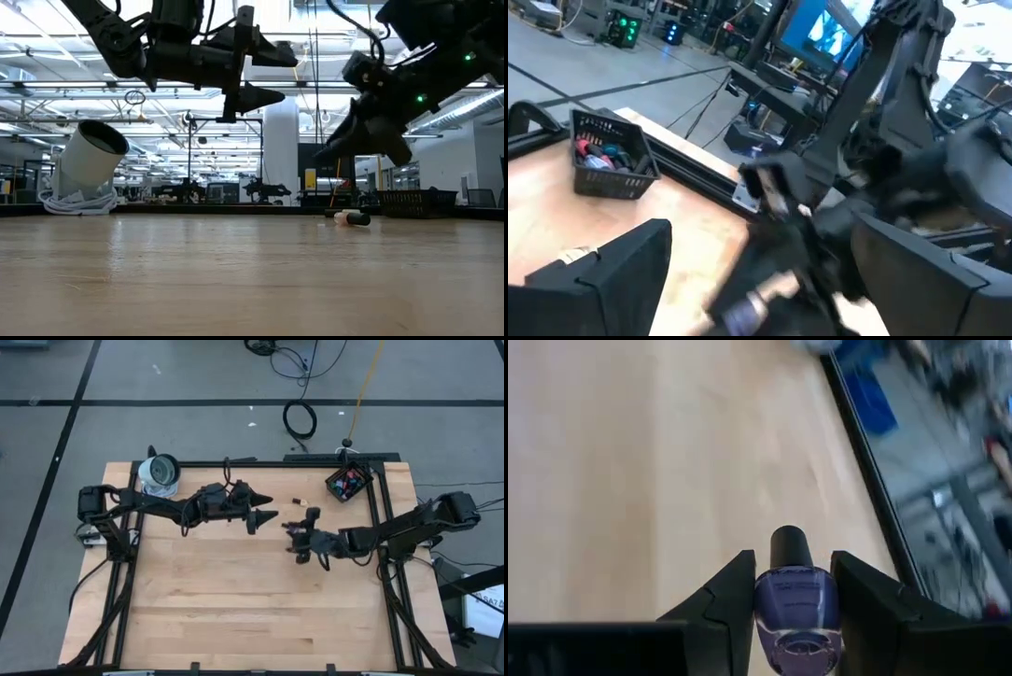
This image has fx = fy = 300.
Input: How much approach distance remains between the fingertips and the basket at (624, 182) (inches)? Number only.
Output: 10.7
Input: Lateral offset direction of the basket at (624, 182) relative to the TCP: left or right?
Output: left
